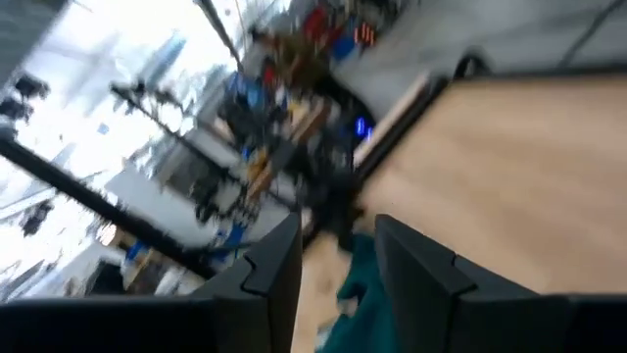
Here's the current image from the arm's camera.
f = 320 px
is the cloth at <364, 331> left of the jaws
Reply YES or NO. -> NO
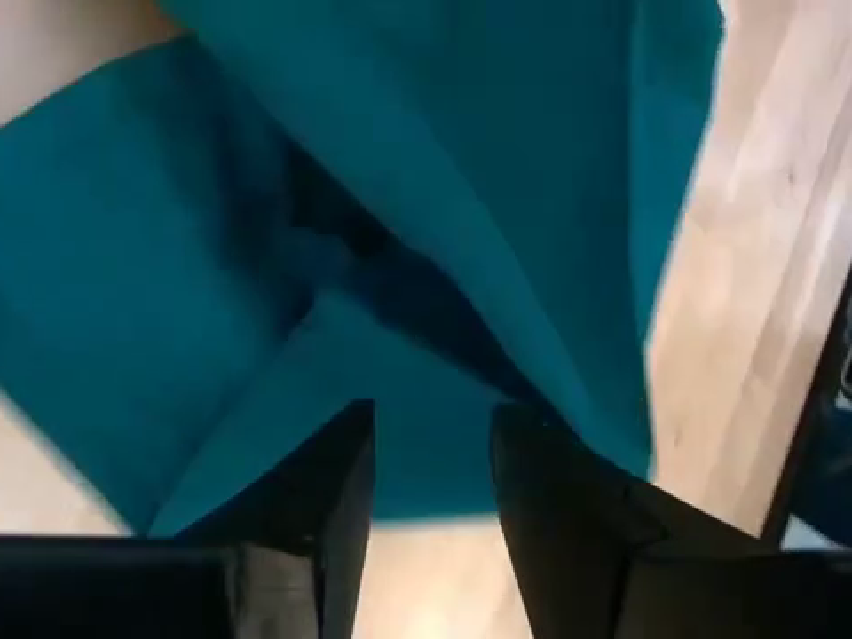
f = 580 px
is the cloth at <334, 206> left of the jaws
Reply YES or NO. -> YES
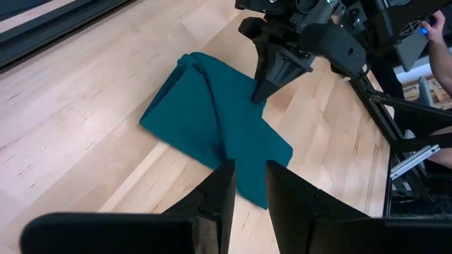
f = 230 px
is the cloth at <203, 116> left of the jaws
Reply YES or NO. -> YES
